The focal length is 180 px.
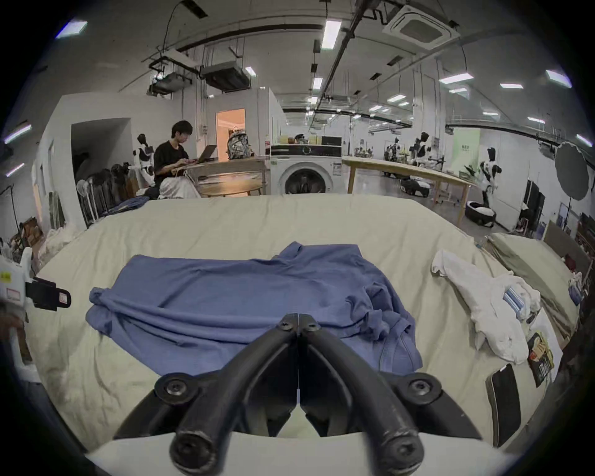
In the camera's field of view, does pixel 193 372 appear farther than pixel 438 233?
No

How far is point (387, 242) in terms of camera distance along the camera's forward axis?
47.9 centimetres

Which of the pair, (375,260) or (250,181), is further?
(250,181)

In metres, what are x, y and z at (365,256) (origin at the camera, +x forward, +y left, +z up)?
(0.418, -0.171, -0.047)

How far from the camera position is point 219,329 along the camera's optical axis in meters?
0.248

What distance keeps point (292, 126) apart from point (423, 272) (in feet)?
27.519

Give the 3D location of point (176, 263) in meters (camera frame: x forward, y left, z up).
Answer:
(0.377, 0.306, -0.065)

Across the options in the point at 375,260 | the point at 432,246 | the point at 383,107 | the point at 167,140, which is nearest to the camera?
the point at 375,260

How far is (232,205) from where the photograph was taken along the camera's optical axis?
2.491 ft

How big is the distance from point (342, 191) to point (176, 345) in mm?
1516

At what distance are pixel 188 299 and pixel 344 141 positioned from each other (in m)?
8.146

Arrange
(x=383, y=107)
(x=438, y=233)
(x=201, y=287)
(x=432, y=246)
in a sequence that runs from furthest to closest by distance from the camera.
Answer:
(x=383, y=107)
(x=438, y=233)
(x=432, y=246)
(x=201, y=287)

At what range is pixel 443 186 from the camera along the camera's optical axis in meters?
3.905

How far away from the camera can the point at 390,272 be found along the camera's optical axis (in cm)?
36.3

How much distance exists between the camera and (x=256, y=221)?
1.982ft

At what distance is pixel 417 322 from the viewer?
241 mm

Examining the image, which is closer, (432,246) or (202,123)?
(432,246)

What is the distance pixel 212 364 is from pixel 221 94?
24.239 feet

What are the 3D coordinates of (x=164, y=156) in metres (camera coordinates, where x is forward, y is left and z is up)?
(1.335, 1.360, 0.827)

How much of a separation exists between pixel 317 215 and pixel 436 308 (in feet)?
1.586

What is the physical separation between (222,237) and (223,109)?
680.3 cm

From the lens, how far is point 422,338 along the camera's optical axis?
212mm

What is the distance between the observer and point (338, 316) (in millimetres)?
239
